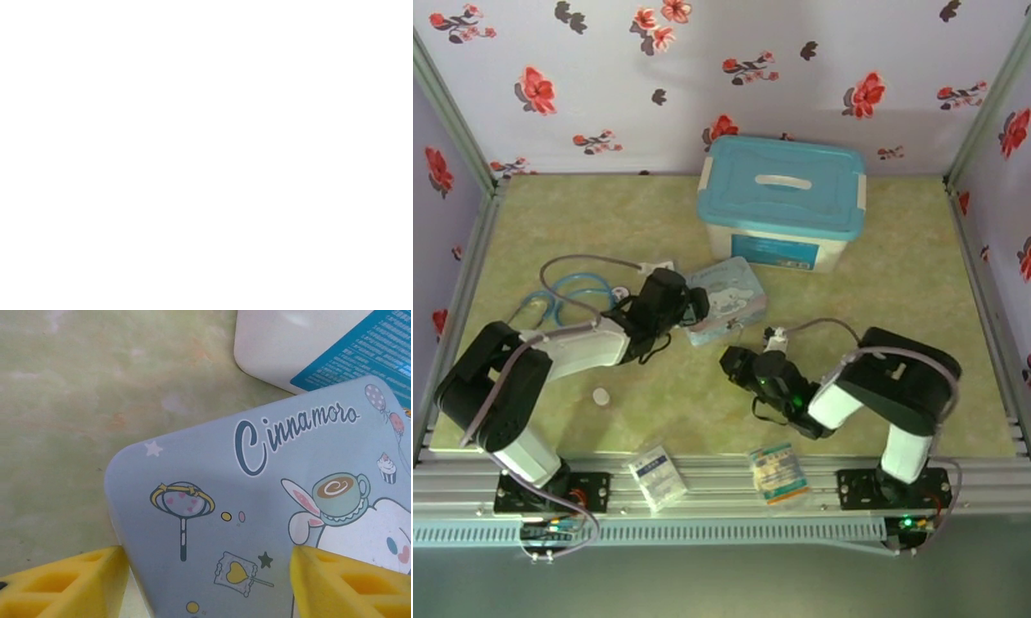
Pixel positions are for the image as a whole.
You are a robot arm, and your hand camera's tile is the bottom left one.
**Question:** Vertical offset of the tin located at (257,503) w.r.t. gripper axis, gripper frame.
**Answer:** up by 10 millimetres

**Question:** how much left or right till im lined up with the tin located at (257,503)
**Answer:** right by 19 millimetres

**Question:** Measured only along the gripper's pointing direction, how far away from the fingertips is the tin located at (257,503)?
**Answer:** 12 millimetres

